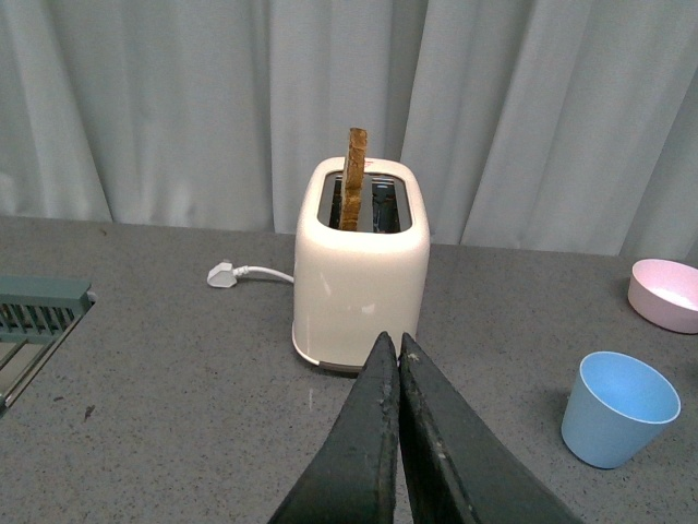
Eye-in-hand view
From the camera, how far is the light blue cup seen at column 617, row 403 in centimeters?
Approximately 39.7 centimeters.
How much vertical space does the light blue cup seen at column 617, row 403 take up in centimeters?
Approximately 8.3 centimeters.
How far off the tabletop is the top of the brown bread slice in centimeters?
Approximately 23.4 centimeters.
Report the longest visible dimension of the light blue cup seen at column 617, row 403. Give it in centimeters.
Approximately 10.2 centimeters.
